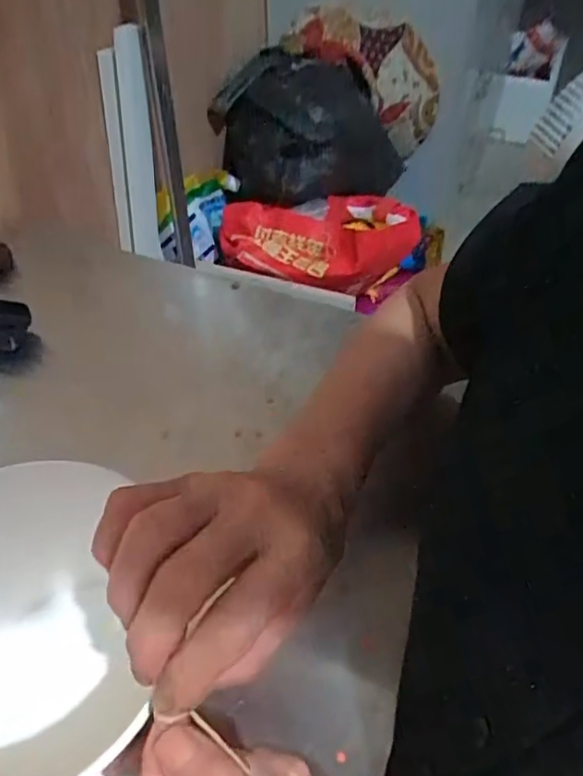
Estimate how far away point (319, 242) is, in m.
0.953
